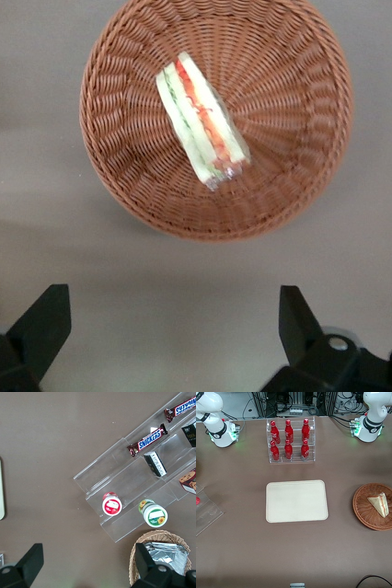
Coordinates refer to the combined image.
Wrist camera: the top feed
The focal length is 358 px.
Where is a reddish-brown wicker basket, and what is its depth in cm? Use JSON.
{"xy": [294, 70], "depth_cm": 40.9}
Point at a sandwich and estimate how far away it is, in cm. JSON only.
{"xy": [202, 121], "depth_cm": 34.3}
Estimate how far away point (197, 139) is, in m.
0.34
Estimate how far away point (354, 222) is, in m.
0.47
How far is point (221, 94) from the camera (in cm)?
40.9
